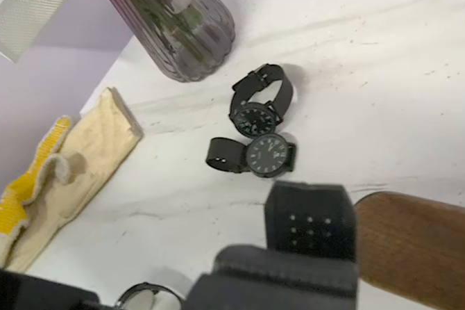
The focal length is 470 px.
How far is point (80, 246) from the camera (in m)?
0.515
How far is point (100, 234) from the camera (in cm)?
50.6
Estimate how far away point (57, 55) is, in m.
0.648
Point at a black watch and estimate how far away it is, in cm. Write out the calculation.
Pixel: (267, 158)
Edges: (208, 146), (294, 159)
Span in the image = √((294 - 208)² + (159 - 146)²) = 87 px
Physical span ≈ 8.1 cm
Distance = focal length · physical span / span in the image = 470 · 8.1 / 87 = 43.8 cm
